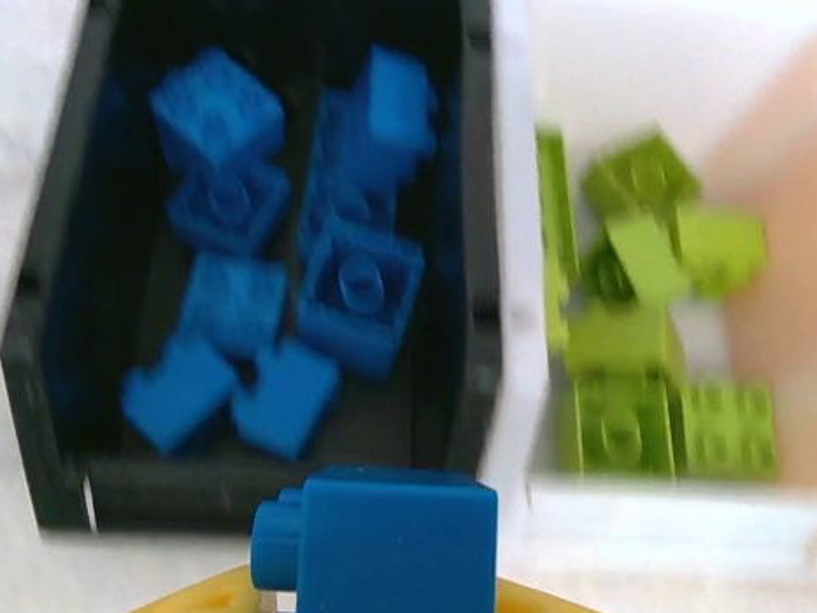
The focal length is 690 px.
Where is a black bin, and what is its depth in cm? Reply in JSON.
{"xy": [297, 13], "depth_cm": 22.4}
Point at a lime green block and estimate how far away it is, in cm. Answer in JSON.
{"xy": [721, 419], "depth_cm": 22.9}
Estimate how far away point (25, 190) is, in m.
0.26
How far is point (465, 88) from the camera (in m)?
0.20
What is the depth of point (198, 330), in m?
0.22
